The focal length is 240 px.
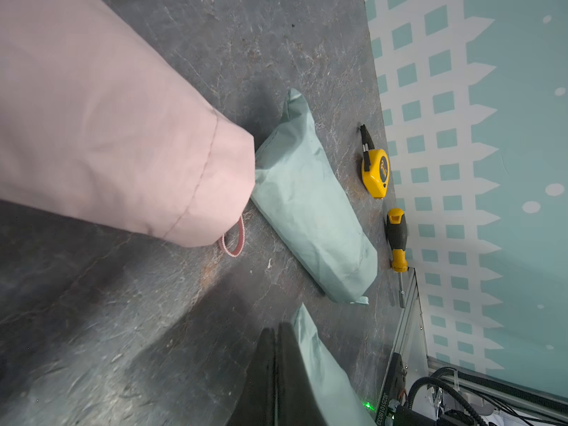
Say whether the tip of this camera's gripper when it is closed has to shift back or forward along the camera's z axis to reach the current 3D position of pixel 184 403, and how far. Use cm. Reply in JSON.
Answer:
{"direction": "forward", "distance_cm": 3.3}

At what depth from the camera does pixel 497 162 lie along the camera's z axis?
42.4 centimetres

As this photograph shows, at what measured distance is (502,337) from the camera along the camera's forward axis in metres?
0.55

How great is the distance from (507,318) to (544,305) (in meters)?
0.07

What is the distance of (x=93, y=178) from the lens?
71mm

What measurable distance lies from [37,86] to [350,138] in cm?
31.3

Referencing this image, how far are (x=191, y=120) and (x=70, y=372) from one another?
0.11 metres

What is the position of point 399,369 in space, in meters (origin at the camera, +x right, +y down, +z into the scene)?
(0.196, 0.250, 0.422)

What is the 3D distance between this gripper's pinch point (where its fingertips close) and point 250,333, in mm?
81

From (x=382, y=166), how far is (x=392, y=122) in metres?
0.20

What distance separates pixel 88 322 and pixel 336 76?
1.045 feet

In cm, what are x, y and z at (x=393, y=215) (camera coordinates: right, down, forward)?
(18.5, 0.4, 41.5)

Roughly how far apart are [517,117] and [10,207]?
574mm

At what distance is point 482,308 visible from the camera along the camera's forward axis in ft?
1.78

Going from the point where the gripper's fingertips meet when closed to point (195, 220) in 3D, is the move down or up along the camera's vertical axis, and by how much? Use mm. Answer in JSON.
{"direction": "up", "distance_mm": 45}

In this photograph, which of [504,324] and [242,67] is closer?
[242,67]

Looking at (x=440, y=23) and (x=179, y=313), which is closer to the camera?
(x=179, y=313)

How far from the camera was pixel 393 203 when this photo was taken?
0.48 metres

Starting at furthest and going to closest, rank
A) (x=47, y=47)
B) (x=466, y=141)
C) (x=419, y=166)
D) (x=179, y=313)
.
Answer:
(x=419, y=166)
(x=466, y=141)
(x=179, y=313)
(x=47, y=47)

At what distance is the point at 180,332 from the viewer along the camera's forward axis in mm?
129

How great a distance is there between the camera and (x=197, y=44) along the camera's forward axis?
14.2 centimetres

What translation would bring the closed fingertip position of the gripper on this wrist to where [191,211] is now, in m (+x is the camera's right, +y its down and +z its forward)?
(-0.034, -0.049, 0.001)

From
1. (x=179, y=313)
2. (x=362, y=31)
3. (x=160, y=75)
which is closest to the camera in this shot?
(x=160, y=75)

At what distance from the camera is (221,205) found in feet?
0.34

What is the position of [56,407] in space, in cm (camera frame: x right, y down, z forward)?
(-8.8, 7.0, 8.9)

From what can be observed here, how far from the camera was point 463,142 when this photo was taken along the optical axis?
43.9 centimetres

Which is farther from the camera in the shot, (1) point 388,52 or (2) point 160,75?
(1) point 388,52
